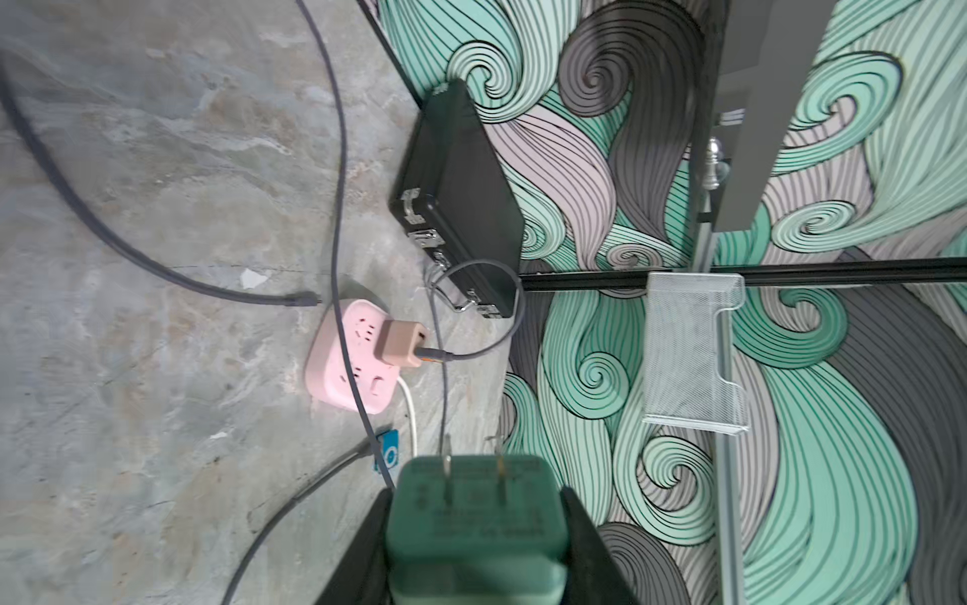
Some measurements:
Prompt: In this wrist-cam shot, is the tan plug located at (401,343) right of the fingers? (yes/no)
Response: No

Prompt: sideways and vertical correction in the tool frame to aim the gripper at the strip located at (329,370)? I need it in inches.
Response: 5.2 inches to the left, 3.7 inches down

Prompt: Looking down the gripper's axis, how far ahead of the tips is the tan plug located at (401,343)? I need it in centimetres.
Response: 22.5 centimetres

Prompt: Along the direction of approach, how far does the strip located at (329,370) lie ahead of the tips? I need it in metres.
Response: 0.184 metres

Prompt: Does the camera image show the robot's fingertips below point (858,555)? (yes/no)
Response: No

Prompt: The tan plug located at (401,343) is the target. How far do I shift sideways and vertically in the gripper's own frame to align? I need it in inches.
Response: 3.0 inches to the left, 3.7 inches down

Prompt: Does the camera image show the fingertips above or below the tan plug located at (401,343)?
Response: Below

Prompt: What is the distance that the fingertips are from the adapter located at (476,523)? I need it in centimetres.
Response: 2.4 centimetres

